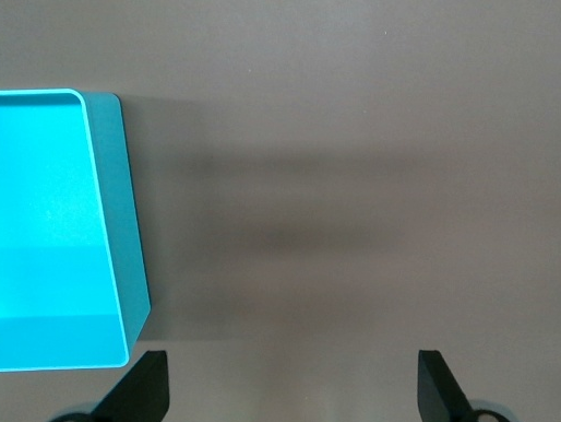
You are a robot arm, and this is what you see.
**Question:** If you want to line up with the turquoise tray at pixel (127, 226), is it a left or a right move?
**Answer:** left

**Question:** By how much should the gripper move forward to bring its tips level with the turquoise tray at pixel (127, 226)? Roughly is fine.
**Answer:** about 35 cm

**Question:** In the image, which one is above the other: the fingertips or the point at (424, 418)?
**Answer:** the fingertips

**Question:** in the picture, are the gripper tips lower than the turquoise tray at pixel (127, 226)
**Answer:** yes

